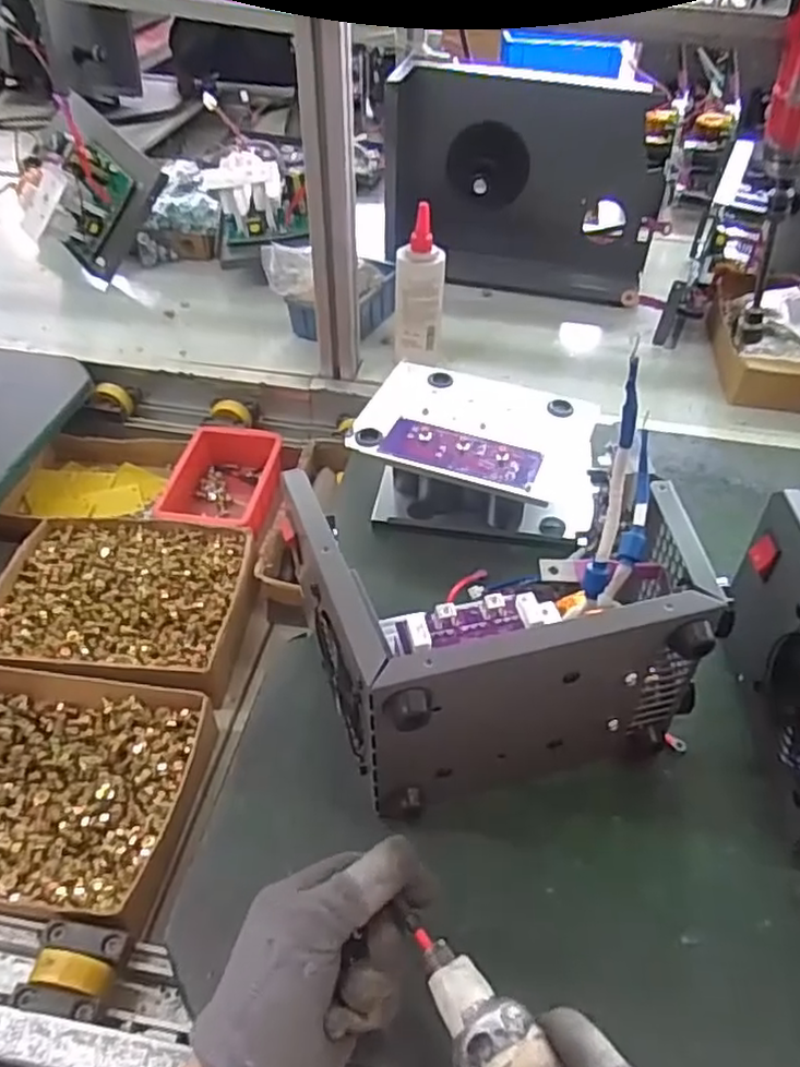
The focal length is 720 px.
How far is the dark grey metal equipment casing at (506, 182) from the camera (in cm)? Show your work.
Endpoints: (385, 182), (662, 182)
Real size ≈ 36.3 cm
Size in pixels = 662 − 385 = 277 px
Distance = focal length × real size ÷ size in pixels = 720 × 36.3 ÷ 277 = 94.4 cm
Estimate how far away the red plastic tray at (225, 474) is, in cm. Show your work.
Endpoints: (170, 476), (277, 494)
Real size ≈ 11.7 cm
Size in pixels = √((277 − 170)² + (494 − 476)²) = 109 px
Distance = focal length × real size ÷ size in pixels = 720 × 11.7 ÷ 109 = 77.3 cm
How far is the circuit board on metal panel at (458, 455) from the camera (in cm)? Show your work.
Endpoints: (346, 435), (592, 468)
Real size ≈ 23.1 cm
Size in pixels = √((592 − 346)² + (468 − 435)²) = 248 px
Distance = focal length × real size ÷ size in pixels = 720 × 23.1 ÷ 248 = 67.1 cm
